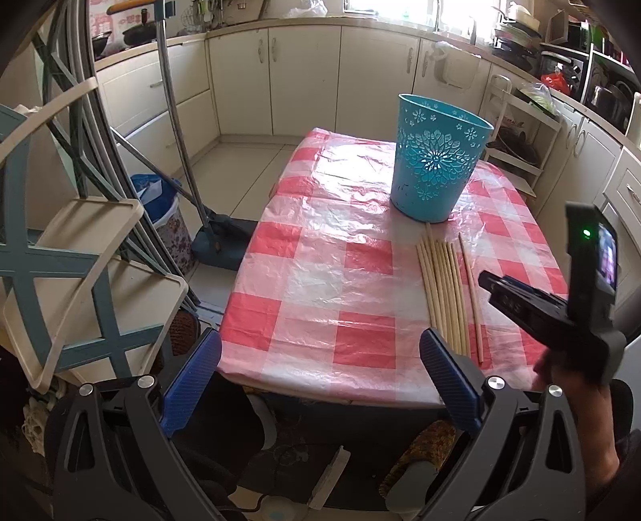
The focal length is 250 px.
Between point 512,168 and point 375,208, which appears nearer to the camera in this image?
point 375,208

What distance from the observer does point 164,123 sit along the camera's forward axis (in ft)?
2.851

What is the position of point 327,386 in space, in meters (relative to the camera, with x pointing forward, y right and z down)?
(0.188, 0.007, 0.105)

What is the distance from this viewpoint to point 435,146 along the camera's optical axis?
246 millimetres

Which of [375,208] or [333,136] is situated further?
[333,136]

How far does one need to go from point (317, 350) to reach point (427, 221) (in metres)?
0.240

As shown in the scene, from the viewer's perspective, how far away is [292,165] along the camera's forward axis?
411 millimetres

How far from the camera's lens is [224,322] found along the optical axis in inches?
8.69

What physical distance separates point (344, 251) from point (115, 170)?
17.12 inches

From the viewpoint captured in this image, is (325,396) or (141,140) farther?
(141,140)

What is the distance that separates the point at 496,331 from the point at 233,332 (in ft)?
0.936

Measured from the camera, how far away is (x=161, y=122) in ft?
2.779

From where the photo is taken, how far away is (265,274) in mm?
262

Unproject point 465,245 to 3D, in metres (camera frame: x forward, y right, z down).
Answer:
(0.311, 0.211, -0.022)

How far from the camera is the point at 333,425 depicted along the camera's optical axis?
509 millimetres

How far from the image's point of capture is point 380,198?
1.195 feet

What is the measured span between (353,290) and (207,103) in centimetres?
146.3

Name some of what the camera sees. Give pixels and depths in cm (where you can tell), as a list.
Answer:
- bin (436, 160): 25.7 cm
- blue bag (156, 200)
